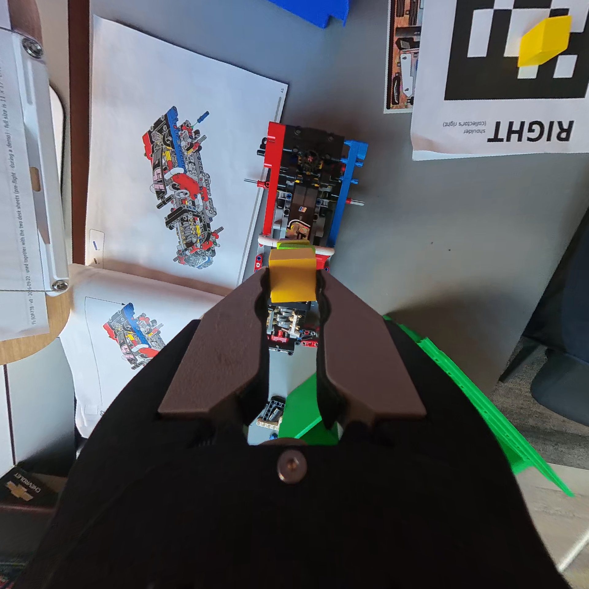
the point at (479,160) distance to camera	0.282 m.
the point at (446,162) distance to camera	0.282 m.
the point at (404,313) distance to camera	0.333 m.
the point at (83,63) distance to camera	0.255 m.
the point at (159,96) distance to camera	0.261 m.
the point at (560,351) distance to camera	0.343 m.
